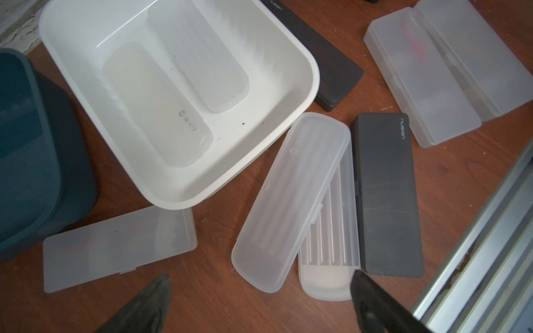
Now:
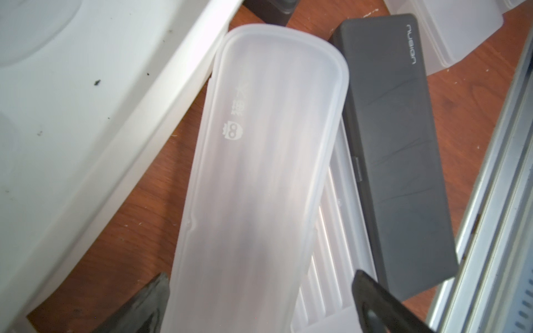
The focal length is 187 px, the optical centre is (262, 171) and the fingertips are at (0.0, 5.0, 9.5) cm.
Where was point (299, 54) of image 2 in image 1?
[330, 125]
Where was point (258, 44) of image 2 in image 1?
[313, 120]
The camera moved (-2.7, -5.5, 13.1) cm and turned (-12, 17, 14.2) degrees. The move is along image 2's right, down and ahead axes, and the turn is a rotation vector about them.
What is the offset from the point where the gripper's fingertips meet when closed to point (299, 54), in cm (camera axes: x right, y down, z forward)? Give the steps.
Same point in image 1: (330, 125)
Lens distortion: small
With the camera's turn undone = (330, 125) rotated by (12, -17, -14.2) degrees = (257, 75)
Parallax in x = 257 - 299 = -42 px
Pixels from centre = 257 - 262 = -5 px
Depth = (focal length · move right - pixels from centre · move ahead) / parallax = (187 · (-2.7) - (-5) · 13.1) / (-42) = (-504.9 - (-65.5)) / (-42) = -439.4 / (-42) = 10.5 cm
Right of the camera ≈ 2.1 cm
Down from the camera ≈ -6.2 cm
From the fingertips = (right, down, depth) - fingertips = (2.1, -6.2, 10.5) - (0.0, 5.0, 9.5) = (2.1, -11.2, 1.0) cm
If I closed now, would that point be between the fingertips? no
